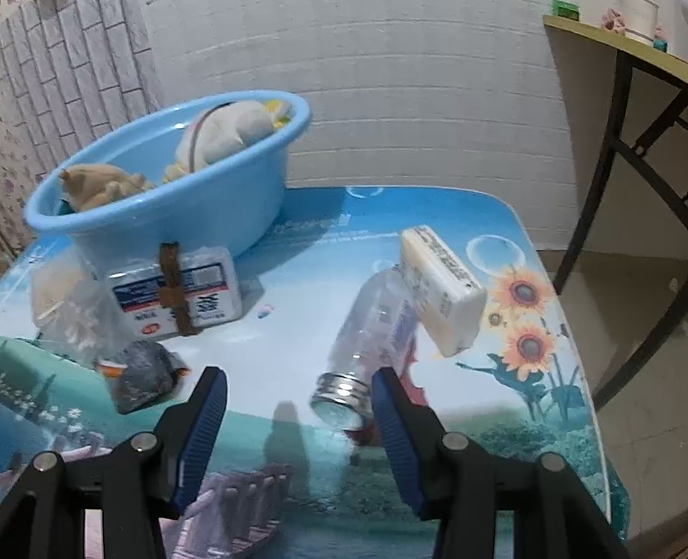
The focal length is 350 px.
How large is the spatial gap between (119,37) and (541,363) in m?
0.989

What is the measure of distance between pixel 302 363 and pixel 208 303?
0.225ft

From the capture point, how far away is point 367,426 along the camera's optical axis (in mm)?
160

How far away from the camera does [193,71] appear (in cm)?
65.3

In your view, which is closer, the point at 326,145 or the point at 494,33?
the point at 494,33

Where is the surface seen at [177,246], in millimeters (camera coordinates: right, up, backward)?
(-98, 20, -190)

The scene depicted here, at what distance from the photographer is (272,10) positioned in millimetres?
559

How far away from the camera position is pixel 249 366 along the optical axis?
193 millimetres

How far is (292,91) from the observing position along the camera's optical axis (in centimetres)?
69.5

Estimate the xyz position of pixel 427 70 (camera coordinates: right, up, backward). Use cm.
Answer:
(19.2, 44.6, -64.1)

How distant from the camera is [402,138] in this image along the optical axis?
76.4 centimetres

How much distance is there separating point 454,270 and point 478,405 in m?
0.072

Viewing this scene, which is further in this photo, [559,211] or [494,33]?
[559,211]

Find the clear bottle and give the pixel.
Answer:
(363,337)

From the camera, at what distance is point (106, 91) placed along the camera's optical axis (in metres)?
0.666

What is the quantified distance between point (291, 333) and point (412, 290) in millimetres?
78

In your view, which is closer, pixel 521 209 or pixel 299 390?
pixel 299 390

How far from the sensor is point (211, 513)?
5.06 inches
